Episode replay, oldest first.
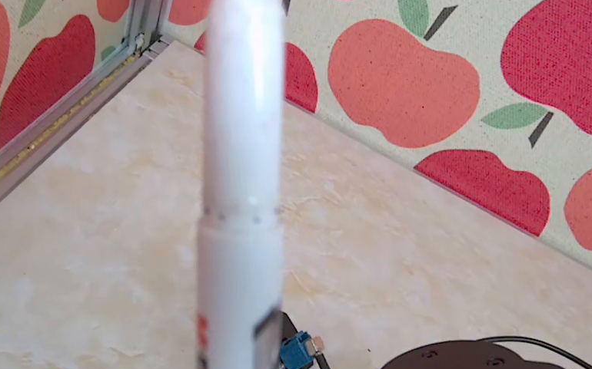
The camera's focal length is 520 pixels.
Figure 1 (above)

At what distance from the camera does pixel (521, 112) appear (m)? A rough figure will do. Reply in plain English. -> Relative to the camera, pixel (521, 112) sits at a depth of 0.67 meters.
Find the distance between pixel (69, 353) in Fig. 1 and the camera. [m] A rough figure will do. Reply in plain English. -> Seen from the camera, pixel (69, 353) in Fig. 1 lies at a depth of 0.35 meters.
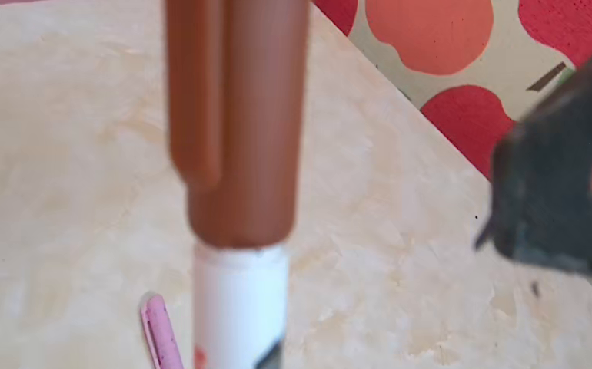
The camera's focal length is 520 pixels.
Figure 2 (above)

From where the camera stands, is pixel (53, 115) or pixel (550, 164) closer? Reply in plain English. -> Out of pixel (53, 115) and pixel (550, 164), closest to the camera is pixel (550, 164).
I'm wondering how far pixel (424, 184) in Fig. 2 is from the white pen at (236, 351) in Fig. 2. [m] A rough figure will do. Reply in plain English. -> The vector from the white pen at (236, 351) in Fig. 2 to pixel (424, 184) in Fig. 2 has a length of 0.55 meters.
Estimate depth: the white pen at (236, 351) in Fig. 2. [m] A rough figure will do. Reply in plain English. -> Looking through the camera, the white pen at (236, 351) in Fig. 2 is about 0.05 meters away.
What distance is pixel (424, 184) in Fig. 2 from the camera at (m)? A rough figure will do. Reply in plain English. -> Pixel (424, 184) in Fig. 2 appears at a camera distance of 0.58 meters.
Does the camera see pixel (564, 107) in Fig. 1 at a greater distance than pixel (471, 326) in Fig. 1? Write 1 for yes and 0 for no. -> 1
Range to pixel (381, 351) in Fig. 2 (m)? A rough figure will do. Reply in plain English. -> Along the camera's viewing axis, pixel (381, 351) in Fig. 2 is 0.41 meters out.
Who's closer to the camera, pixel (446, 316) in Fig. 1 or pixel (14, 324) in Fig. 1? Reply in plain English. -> Depth-wise, of pixel (446, 316) in Fig. 1 and pixel (14, 324) in Fig. 1, the nearer is pixel (14, 324) in Fig. 1.
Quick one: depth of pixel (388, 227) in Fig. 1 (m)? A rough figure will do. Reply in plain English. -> The depth of pixel (388, 227) in Fig. 1 is 0.60 meters.
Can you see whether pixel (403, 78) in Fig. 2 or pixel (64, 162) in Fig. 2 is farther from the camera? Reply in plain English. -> Checking pixel (403, 78) in Fig. 2 against pixel (64, 162) in Fig. 2, the farther from the camera turns out to be pixel (403, 78) in Fig. 2.
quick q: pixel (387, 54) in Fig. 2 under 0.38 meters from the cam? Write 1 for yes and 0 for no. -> 0
